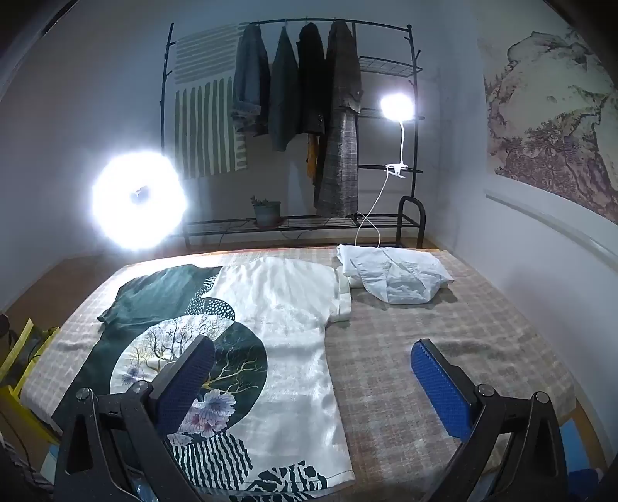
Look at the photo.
Please report the distance between the lens and point (x=189, y=102). Report lengths in meters.
Answer:
Approximately 0.896 metres
How far off is point (x=376, y=234) from point (x=228, y=148) (meters)?
Answer:
Approximately 1.113 metres
camera to point (x=228, y=148) longer than camera to point (x=387, y=333)?
Answer:
Yes
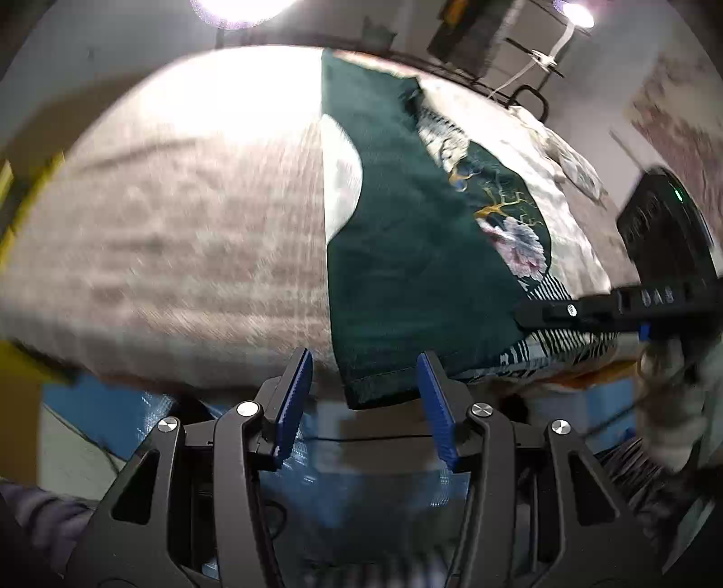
Please report the distance between the lens and point (x=213, y=196). Report lengths in meters.
Answer:
Approximately 0.183 metres
How far off is point (x=554, y=139) from point (x=213, y=196) (meters)?
Answer:
Approximately 0.626 metres
camera to point (x=373, y=338) longer than camera to point (x=570, y=184)?
Answer:
No
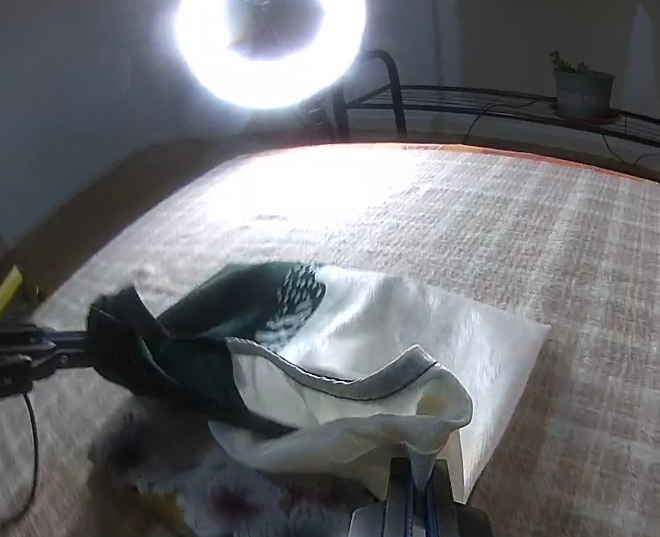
Please report the distance between the lens and point (x=449, y=264). Report lengths in meters.
Answer:
Approximately 0.287 metres
How far off is point (x=295, y=163) from point (x=94, y=171) (meters)?
Answer:
Approximately 2.133 metres
camera to point (x=295, y=163) longer than camera to point (x=148, y=83)?
Answer:
No
